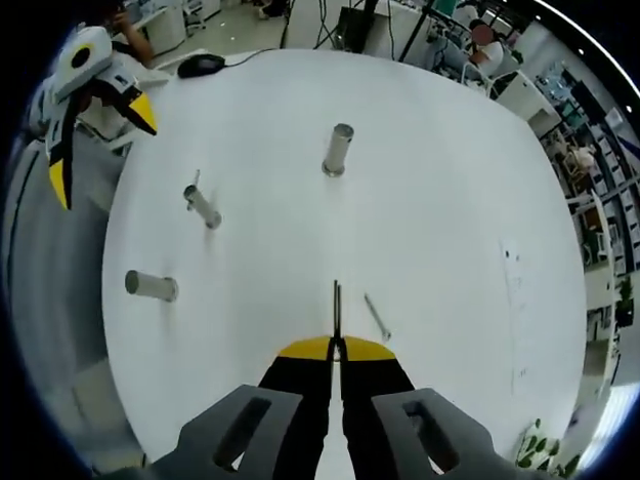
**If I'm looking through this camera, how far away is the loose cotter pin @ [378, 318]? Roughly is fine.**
~201mm

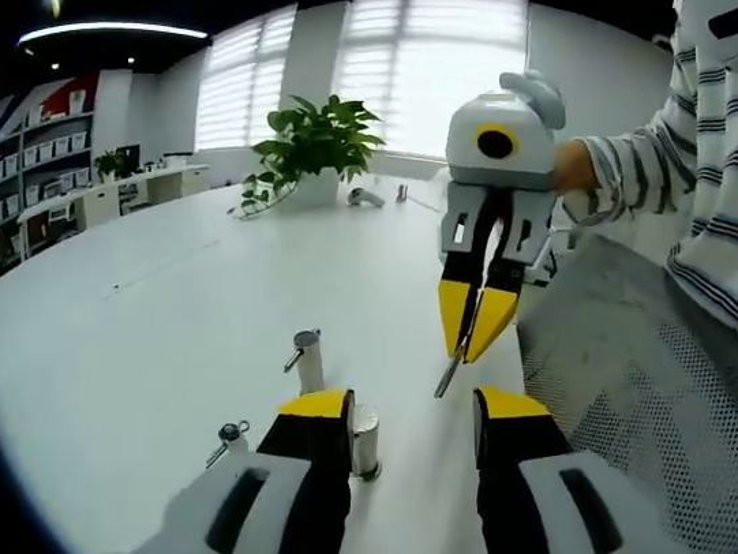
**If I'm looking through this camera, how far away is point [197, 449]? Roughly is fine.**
~164mm

